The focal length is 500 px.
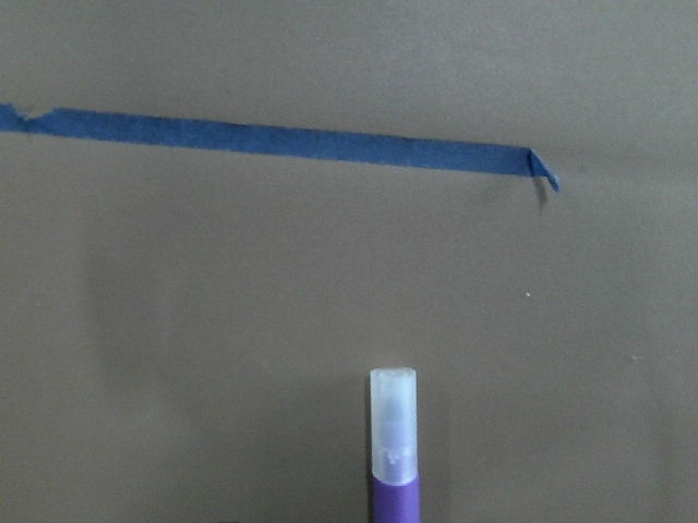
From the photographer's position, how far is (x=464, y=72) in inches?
6.87

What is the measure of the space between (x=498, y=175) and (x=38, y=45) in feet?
0.554

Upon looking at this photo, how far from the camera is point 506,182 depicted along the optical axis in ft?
0.576

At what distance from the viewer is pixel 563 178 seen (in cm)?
17.5

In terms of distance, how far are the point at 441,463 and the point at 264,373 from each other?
71 millimetres

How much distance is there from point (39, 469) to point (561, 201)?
211 mm

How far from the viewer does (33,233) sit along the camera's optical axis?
0.180m

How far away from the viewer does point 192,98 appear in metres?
0.177

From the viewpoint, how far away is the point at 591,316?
17.7cm

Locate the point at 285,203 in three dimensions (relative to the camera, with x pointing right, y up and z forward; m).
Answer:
(-0.023, 0.020, 0.178)

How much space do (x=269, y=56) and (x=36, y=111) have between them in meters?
0.086

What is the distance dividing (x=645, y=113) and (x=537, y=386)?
0.334ft

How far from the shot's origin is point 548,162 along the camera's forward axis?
17.5 cm

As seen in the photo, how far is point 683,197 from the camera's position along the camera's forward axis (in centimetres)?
17.4

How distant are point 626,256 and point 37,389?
0.215 meters

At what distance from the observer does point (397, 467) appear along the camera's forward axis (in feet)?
0.543

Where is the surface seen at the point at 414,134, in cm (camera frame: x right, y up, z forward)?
(2.3, 4.4, 17.6)

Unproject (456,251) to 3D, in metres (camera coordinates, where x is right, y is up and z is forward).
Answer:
(0.037, 0.003, 0.177)
